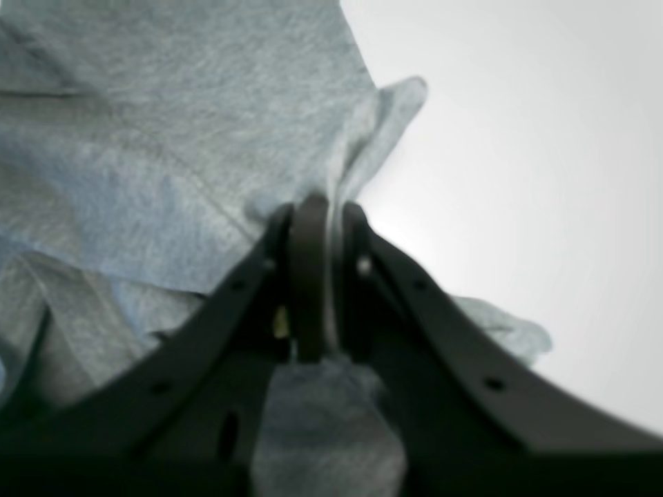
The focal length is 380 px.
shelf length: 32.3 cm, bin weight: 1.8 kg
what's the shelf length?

32.3 cm

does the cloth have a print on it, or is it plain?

It's plain, with just a slightly mottled, heathered look.

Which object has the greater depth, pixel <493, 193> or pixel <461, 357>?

Pixel <493, 193>.

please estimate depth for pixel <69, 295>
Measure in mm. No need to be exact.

Approx. 163 millimeters.

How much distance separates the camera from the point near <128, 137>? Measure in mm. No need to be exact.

Approx. 161 millimeters.

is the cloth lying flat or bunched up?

It's bunched and creased, with a fold sticking up between the gripper fingers.

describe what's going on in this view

A dark two-fingered gripper comes in from the bottom of the frame, with a fold of grey-blue cloth between its fingertips. The rest of the cloth lies rumpled on the left and along the bottom, and a plain white surface fills the right side.

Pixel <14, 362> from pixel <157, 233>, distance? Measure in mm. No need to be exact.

Approx. 88 millimeters.

